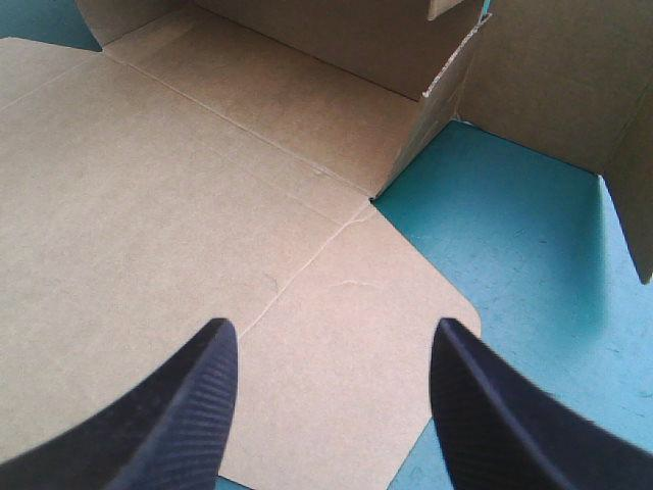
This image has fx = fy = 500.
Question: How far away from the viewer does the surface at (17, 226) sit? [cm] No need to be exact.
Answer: approx. 31 cm

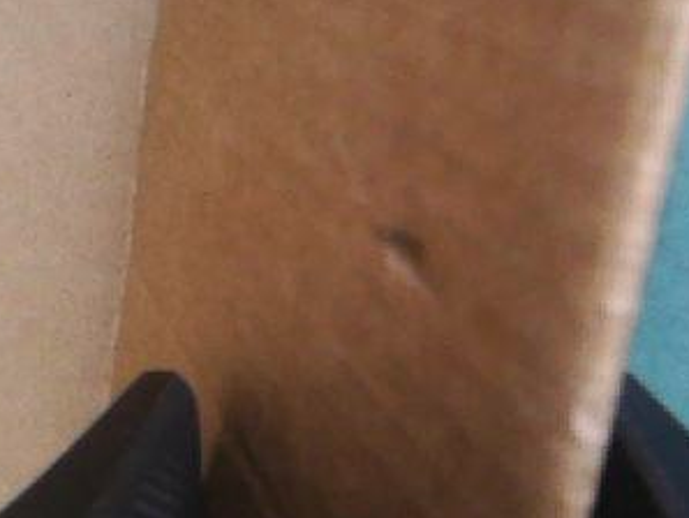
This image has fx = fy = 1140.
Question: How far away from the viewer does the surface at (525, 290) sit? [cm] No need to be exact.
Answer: approx. 8 cm

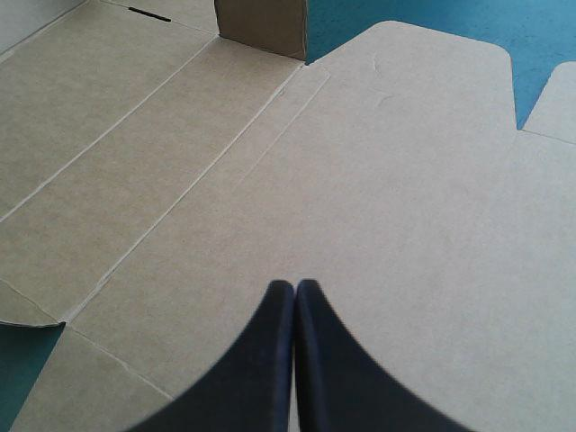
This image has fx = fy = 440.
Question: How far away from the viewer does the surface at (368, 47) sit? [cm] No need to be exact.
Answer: approx. 41 cm

